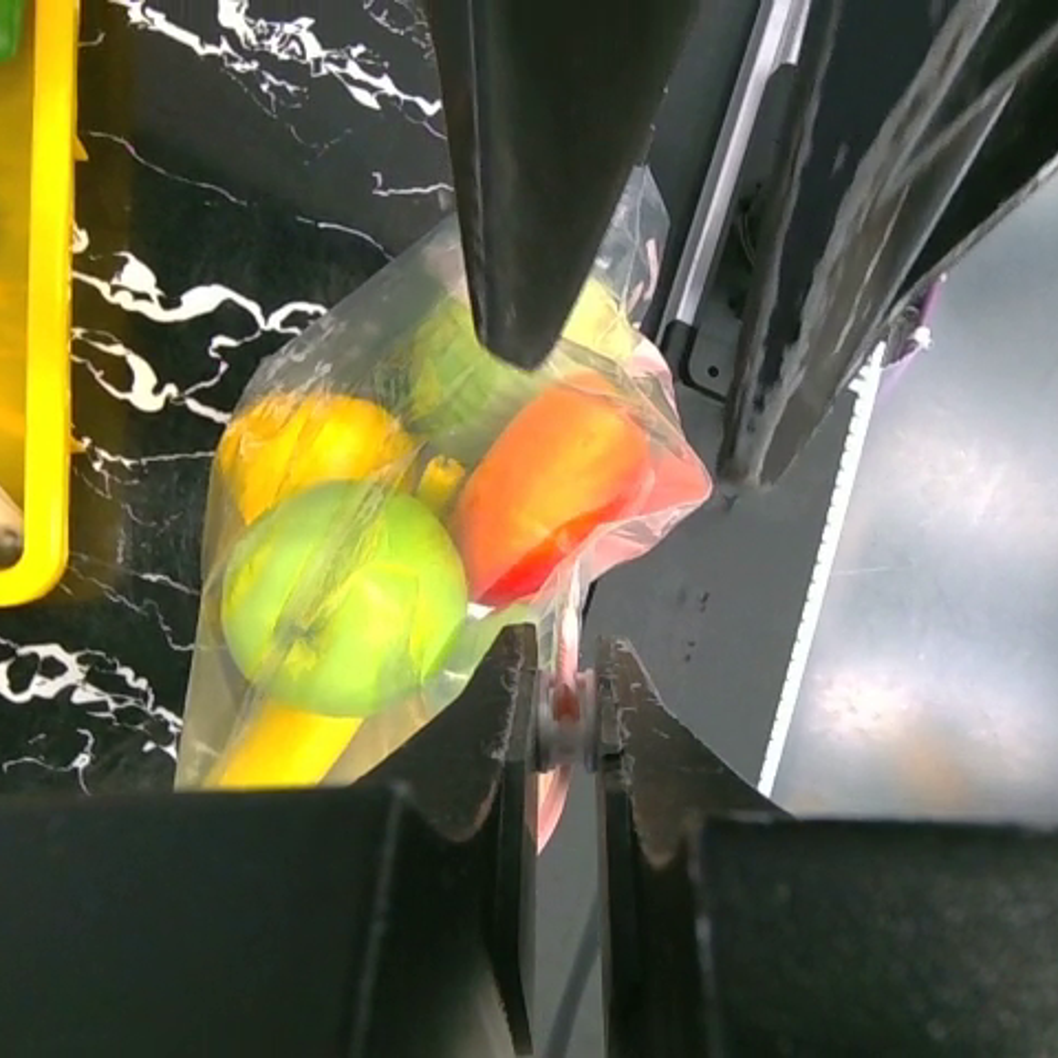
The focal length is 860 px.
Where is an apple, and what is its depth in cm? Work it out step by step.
Position in the image: (342, 598)
Endpoints: (234, 662), (448, 535)
Size in the image = √((448 - 234)² + (662 - 535)²) = 249 px
True size ≈ 7.8 cm
Distance = focal length · true size / size in the image = 860 · 7.8 / 249 = 26.9 cm
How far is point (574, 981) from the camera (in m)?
0.414
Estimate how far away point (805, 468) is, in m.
0.476
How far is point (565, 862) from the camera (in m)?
0.416
